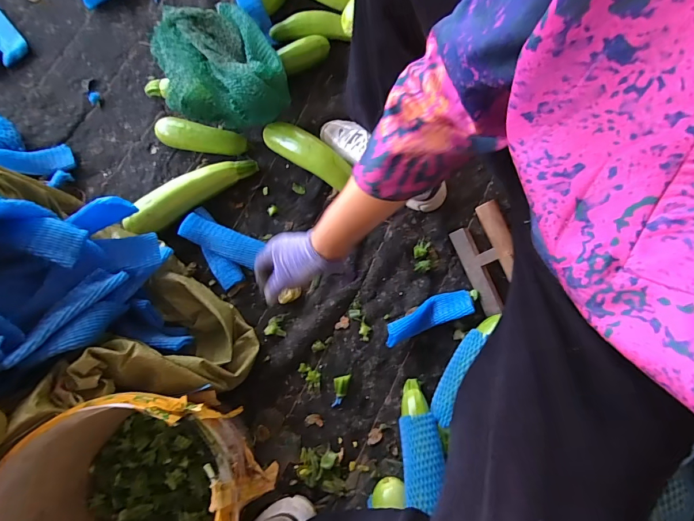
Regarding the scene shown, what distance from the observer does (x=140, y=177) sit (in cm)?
72.4

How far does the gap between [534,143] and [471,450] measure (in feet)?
0.93

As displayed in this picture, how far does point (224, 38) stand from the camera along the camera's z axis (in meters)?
0.67

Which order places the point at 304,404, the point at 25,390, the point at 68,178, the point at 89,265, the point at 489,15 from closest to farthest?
1. the point at 489,15
2. the point at 25,390
3. the point at 89,265
4. the point at 304,404
5. the point at 68,178

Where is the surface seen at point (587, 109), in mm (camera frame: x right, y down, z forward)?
(133, -84, 206)

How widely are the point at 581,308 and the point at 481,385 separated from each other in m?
0.17

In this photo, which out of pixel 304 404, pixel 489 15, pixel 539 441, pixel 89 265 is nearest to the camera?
pixel 489 15

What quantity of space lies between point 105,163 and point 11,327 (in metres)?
0.42

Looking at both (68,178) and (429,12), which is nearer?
(429,12)

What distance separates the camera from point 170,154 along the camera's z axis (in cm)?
72.6

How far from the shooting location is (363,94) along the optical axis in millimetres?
548

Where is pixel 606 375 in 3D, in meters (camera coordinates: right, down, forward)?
(0.235, 0.104, 0.337)

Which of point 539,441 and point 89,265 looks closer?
point 539,441

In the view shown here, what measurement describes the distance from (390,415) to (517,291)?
339 millimetres

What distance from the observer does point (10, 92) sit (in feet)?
2.48

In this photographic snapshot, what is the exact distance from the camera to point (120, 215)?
1.802 ft

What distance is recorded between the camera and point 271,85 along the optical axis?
0.62 metres

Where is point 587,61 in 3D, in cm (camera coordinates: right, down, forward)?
(12.2, -10.1, 18.8)

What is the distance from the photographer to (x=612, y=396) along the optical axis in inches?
12.77

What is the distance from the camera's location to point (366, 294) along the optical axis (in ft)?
2.21

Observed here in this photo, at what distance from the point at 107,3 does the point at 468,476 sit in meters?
1.08

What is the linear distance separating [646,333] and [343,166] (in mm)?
518

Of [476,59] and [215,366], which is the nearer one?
[476,59]
